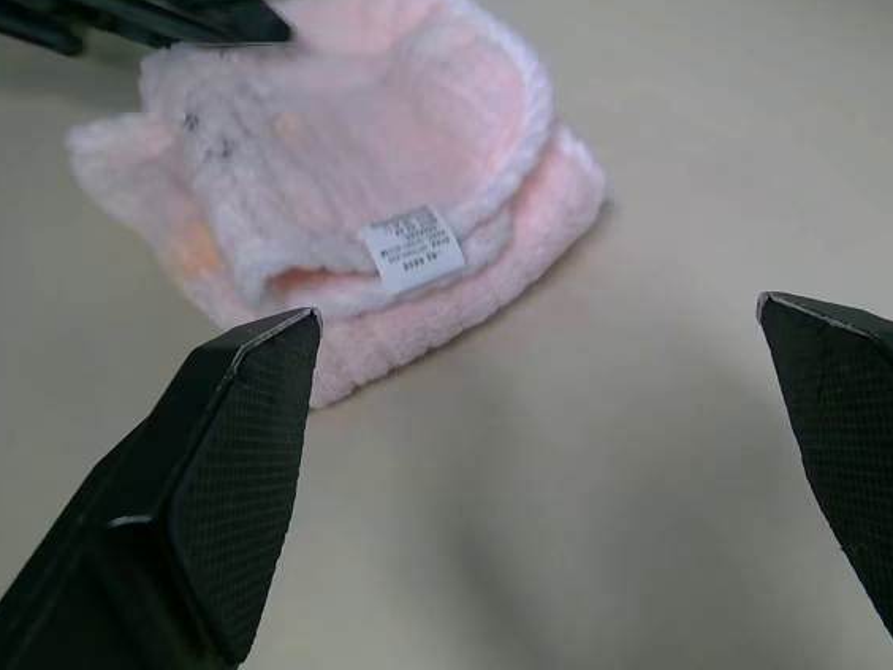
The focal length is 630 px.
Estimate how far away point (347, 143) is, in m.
0.203
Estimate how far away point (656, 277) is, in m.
0.205
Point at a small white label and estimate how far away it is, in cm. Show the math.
Position in the image: (415, 249)
Edges: (376, 264), (452, 231)
Size in the image = sqrt((452 - 376)^2 + (264 - 231)^2) = 83 px
True size: about 2.5 cm
Depth = focal length * true size / size in the image = 630 * 2.5 / 83 = 19.0 cm
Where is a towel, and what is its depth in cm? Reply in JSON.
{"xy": [257, 167], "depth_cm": 18.0}
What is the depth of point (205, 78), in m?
0.201
